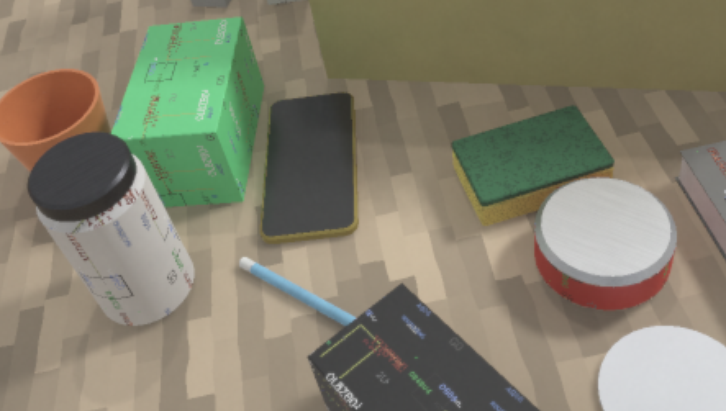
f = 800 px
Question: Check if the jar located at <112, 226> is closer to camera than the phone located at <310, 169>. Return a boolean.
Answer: True

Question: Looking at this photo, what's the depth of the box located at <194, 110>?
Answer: 563 millimetres.

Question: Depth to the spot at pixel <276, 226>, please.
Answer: 572 millimetres.

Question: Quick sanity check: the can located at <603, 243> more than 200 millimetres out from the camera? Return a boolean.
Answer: True

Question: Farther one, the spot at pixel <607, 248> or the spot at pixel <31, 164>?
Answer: The spot at pixel <31, 164>.

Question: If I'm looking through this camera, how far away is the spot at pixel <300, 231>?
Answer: 565 millimetres.

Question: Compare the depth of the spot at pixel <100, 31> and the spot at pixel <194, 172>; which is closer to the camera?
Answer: The spot at pixel <194, 172>.

